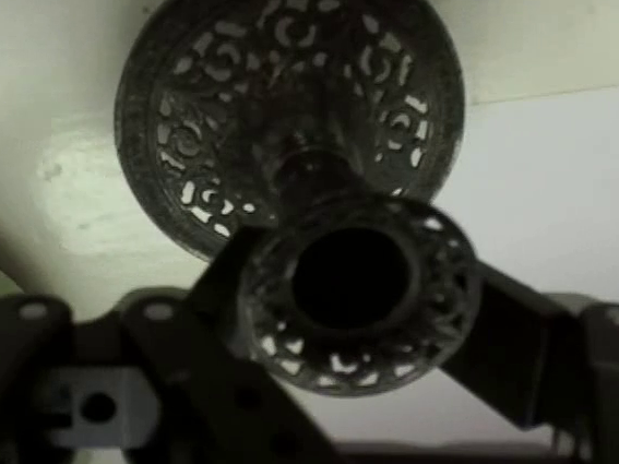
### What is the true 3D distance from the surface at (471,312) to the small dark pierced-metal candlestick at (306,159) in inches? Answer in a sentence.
A string stretched from the surface at (471,312) to the small dark pierced-metal candlestick at (306,159) would measure 2.5 in.

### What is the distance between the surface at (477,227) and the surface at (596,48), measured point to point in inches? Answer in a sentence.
The real-world distance between the surface at (477,227) and the surface at (596,48) is approximately 2.6 in.

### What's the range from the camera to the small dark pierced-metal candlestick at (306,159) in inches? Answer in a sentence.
From the look of it, the small dark pierced-metal candlestick at (306,159) is 7.4 in from the camera.

